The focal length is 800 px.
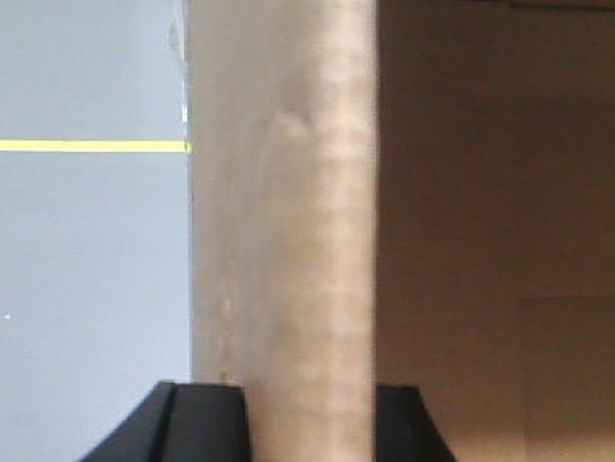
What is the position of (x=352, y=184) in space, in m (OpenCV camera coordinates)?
(0.005, -0.005, 0.085)

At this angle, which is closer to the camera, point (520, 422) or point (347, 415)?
point (347, 415)

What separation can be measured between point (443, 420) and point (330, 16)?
25.6cm

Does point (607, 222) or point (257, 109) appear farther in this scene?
point (607, 222)

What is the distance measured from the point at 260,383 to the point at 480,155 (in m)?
0.27

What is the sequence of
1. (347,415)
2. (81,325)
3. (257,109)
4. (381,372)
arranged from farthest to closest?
(81,325) > (381,372) > (257,109) > (347,415)

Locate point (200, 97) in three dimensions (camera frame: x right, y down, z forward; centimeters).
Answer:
(-2.6, -3.3, 19.6)

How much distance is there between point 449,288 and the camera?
1.096 feet

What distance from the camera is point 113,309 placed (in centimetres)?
170.4

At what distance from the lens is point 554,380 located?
339 mm

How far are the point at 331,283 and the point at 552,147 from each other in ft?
0.97

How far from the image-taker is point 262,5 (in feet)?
0.38

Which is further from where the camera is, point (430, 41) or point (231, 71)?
point (430, 41)

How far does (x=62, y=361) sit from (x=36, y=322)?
0.12 m

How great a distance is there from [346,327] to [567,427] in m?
0.28

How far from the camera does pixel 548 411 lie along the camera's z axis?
335 mm

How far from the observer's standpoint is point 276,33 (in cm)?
10.5

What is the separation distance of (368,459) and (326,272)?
0.064 feet

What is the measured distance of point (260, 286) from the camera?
10.3cm

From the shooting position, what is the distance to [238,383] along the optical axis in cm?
11.4

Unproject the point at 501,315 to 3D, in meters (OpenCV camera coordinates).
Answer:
(0.081, 0.036, 0.339)

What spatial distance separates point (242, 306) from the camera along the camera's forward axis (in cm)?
11.6

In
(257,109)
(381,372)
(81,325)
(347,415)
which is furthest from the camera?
(81,325)
